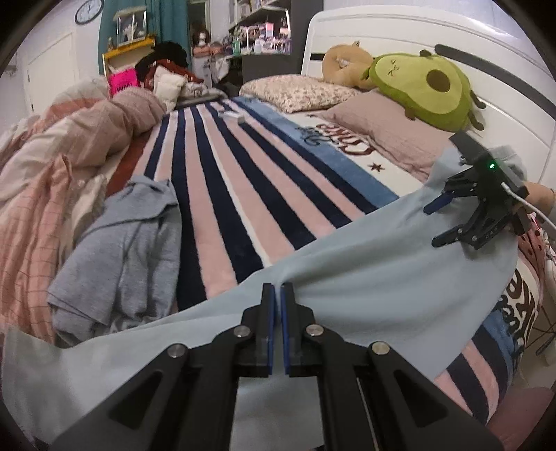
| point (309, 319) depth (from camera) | 9.1 cm |
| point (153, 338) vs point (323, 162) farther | point (323, 162) |
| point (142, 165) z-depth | 43.9 cm |
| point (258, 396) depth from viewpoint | 11.5 cm |
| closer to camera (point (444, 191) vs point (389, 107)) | point (444, 191) |
